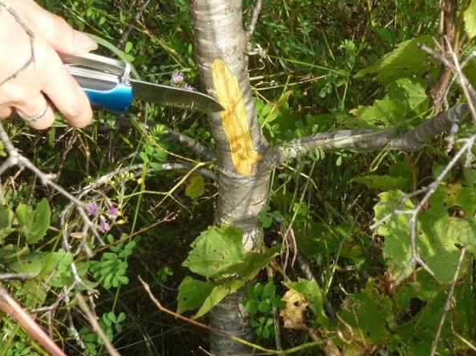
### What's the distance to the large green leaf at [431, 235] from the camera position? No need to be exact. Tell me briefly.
The large green leaf at [431, 235] appears at a camera distance of 84 centimeters.

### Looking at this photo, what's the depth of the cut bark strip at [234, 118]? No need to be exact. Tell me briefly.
From the lens, the cut bark strip at [234, 118] is about 86 centimeters away.

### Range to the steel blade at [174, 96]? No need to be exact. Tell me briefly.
From the lens, the steel blade at [174, 96] is about 83 centimeters away.

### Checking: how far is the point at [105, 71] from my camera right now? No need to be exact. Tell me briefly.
Looking through the camera, the point at [105, 71] is about 80 centimeters away.

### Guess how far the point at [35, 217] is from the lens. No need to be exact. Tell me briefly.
The point at [35, 217] is at a depth of 87 centimeters.

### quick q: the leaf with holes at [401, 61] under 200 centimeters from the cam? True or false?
True.

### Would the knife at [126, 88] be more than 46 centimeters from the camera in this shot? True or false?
True.

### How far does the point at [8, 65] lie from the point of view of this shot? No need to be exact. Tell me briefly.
Measured from the camera, the point at [8, 65] is 76 centimeters away.

